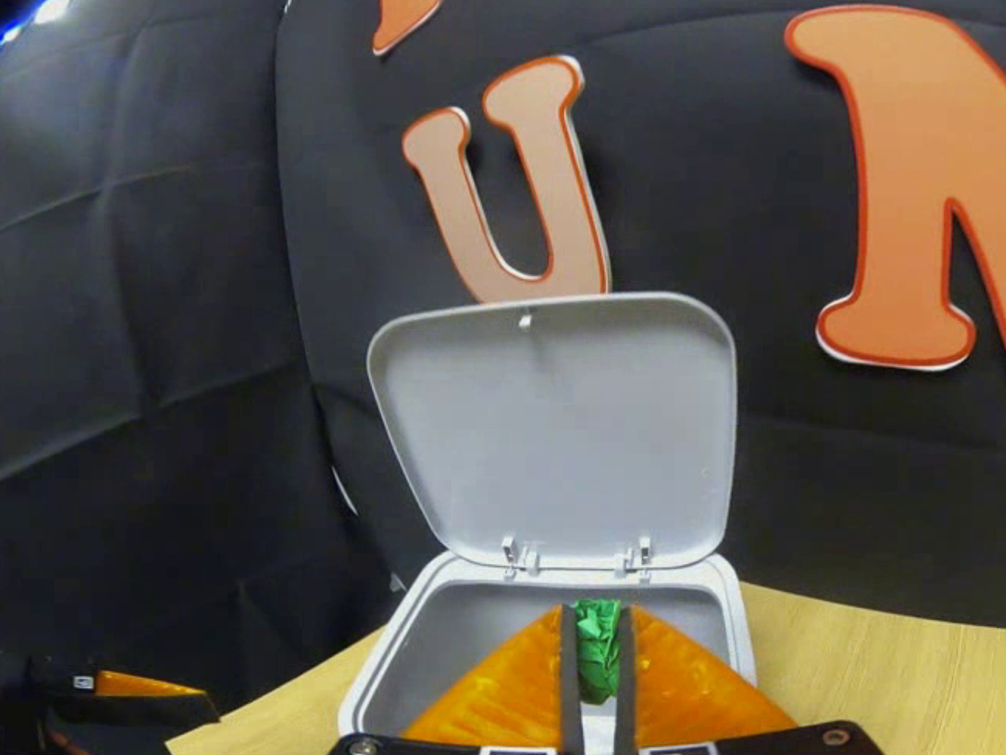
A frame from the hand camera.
Q: Set the gripper width for the lid: how wide is it, in centimeters?
A: about 17.5 cm
Q: Checking: how far is the lid located at [551, 397] from the green paper located at [599, 681], in centimeters?
A: about 14.8 cm
Q: Which of these two is further from the camera: the green paper, the lid?
A: the lid
